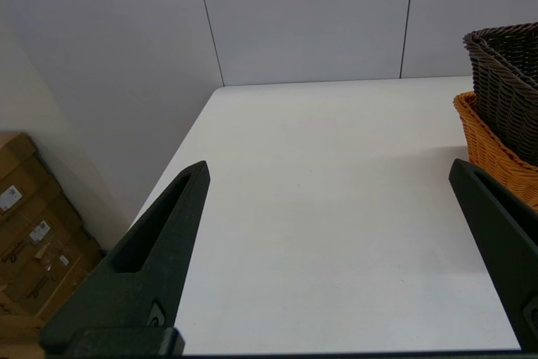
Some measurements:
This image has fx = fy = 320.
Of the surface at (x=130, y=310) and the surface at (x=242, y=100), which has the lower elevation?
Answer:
The surface at (x=242, y=100)
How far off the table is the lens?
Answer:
Approx. 29.7 cm
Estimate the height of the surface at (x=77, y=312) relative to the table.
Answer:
Approx. 23.6 cm
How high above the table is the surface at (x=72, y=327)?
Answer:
Approx. 23.7 cm
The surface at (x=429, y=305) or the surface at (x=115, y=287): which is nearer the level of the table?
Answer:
The surface at (x=429, y=305)
